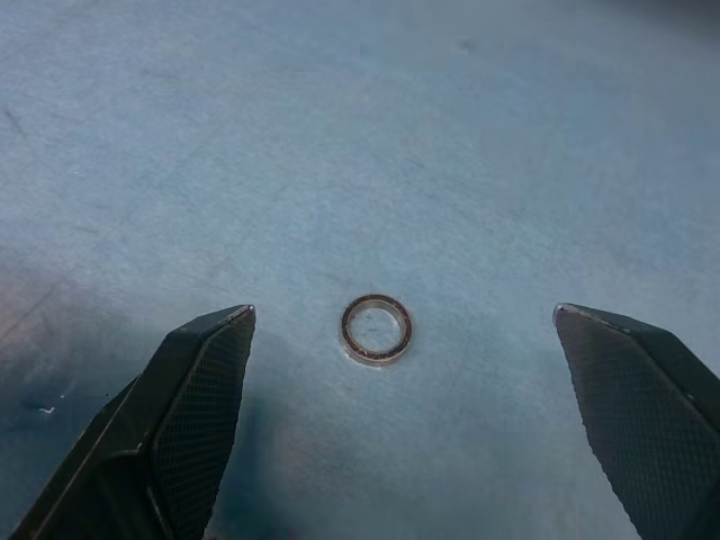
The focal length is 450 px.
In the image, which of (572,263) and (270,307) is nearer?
(270,307)

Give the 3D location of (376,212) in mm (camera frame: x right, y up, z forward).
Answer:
(7, 21, 161)

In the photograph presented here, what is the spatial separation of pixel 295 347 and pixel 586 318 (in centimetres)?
7.6

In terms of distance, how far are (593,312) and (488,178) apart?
96 mm

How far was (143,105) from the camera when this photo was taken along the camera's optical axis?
0.175 metres

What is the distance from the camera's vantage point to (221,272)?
14.0cm

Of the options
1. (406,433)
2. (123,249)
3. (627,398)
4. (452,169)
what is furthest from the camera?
(452,169)

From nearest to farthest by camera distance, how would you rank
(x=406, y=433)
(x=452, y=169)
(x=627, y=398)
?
(x=627, y=398), (x=406, y=433), (x=452, y=169)

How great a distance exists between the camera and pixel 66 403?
114mm

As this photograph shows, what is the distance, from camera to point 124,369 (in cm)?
12.0

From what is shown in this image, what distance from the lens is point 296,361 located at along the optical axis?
126 millimetres

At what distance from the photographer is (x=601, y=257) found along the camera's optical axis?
16.3 centimetres

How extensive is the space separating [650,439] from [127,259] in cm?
14.0

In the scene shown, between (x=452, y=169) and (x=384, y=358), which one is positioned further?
(x=452, y=169)

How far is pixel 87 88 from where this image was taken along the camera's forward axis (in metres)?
0.177

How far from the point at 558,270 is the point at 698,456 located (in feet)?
0.335

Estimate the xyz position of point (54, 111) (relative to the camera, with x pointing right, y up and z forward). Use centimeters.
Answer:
(-11.5, 6.1, 16.8)

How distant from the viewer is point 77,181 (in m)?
0.152

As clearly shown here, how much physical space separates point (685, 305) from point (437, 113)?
0.401 feet

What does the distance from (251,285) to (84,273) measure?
5.0 cm

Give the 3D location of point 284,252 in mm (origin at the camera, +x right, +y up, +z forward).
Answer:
(-24, 6, 147)

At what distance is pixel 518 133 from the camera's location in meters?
0.196
